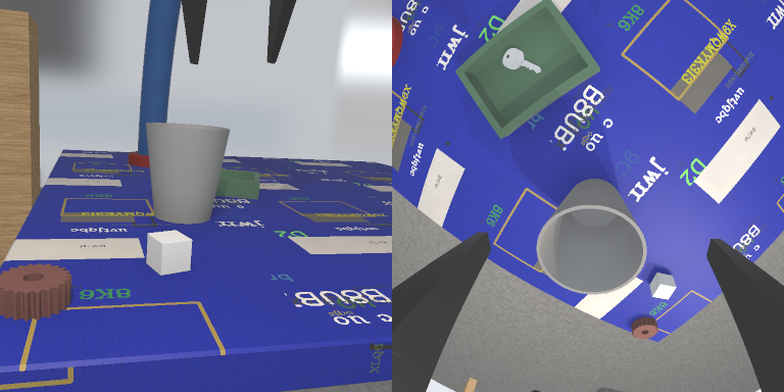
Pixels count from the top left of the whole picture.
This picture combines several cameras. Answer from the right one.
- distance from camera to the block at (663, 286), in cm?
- Around 30.5 cm.
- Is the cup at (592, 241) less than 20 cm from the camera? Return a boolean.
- false
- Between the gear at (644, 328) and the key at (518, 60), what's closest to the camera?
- It looks like the key is nearer.
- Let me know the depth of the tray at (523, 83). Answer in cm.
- Looks like 23.9 cm.
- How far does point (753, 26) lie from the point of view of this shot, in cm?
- Maybe 19.5 cm.
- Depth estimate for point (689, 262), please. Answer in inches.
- Around 12.6 in.
